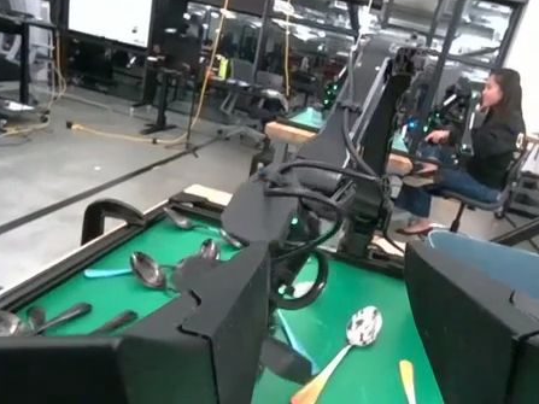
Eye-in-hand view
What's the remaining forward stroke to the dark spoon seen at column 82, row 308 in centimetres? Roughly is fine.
The dark spoon seen at column 82, row 308: 28cm.

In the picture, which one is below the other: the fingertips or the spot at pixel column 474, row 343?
The spot at pixel column 474, row 343 appears below the fingertips in the picture.

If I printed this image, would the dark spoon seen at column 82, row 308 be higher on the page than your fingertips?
No.

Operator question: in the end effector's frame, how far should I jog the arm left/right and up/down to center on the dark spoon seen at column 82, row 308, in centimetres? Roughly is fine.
Shift 26cm to the left and 23cm down.

